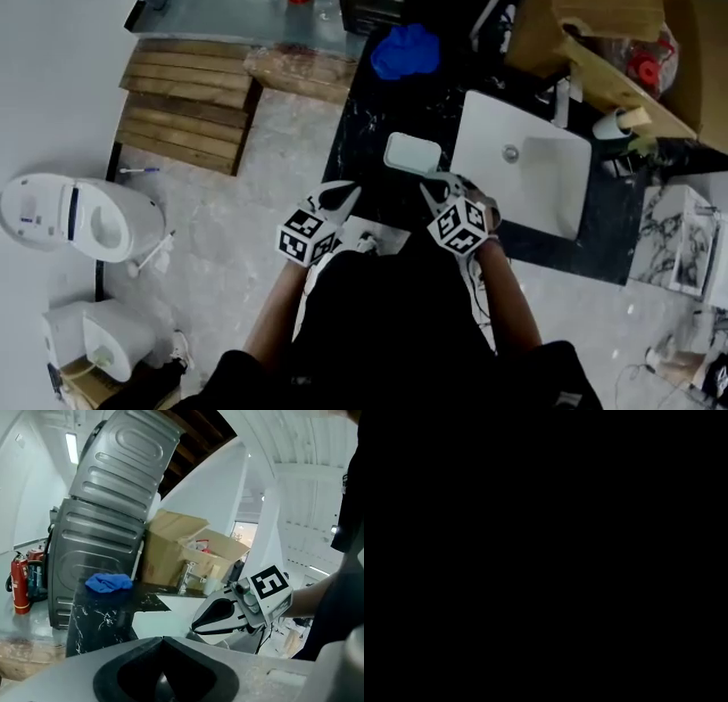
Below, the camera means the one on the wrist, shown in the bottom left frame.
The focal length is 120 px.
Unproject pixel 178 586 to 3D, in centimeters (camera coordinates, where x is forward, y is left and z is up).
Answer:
(66.4, 2.0, -17.5)

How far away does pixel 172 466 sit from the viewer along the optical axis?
1.63 m

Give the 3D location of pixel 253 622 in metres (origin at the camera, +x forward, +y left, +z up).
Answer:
(0.177, -0.131, -0.112)

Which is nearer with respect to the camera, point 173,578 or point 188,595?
point 188,595

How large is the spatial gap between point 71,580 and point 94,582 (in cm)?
42.7

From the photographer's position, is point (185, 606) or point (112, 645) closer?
point (112, 645)

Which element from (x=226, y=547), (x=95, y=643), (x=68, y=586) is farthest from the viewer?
(x=226, y=547)

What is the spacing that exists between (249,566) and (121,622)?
75.27 inches

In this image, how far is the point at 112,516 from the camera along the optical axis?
0.58m

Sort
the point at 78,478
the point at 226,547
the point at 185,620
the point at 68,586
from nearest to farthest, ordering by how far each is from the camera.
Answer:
the point at 185,620, the point at 78,478, the point at 68,586, the point at 226,547

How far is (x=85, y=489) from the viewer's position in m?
0.46

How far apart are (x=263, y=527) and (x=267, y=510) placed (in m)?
0.28

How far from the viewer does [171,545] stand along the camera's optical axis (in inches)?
25.37

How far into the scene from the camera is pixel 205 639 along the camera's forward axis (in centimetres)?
25.5

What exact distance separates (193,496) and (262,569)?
1.76 m

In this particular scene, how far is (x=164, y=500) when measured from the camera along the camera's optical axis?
7.211 feet

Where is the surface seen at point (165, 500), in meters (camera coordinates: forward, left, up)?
(2.185, 0.289, 1.068)

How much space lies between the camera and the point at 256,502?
309.4 centimetres

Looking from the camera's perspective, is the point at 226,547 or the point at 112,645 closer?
the point at 112,645

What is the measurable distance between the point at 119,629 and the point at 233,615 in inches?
8.81

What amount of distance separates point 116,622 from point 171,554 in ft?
1.60

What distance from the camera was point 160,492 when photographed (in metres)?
2.05

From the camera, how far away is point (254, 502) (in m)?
3.20
